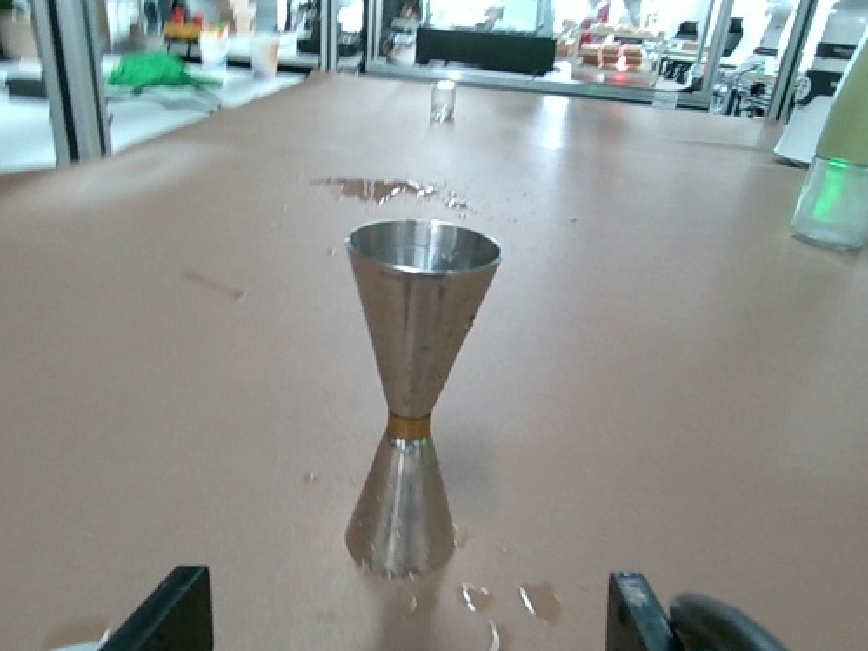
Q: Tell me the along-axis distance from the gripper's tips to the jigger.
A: 2.3 inches.
